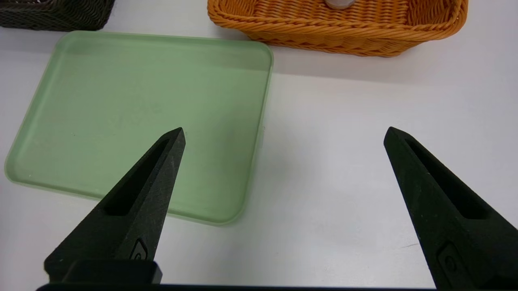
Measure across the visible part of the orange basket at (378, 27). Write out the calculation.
Real size ≈ 25.2 cm
Edge pixels: (232, 28), (460, 28)
Apparent size = 460 - 232 = 228 px
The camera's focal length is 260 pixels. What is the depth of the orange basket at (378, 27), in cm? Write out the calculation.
Distance from the camera = focal length · real size / apparent size = 260 · 25.2 / 228 = 28.7 cm
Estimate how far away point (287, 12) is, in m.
0.408
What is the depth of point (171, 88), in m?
0.405
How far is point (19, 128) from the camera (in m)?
0.414
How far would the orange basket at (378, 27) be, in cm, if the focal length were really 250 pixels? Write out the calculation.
Distance from the camera = focal length · real size / apparent size = 250 · 25.2 / 228 = 27.6 cm
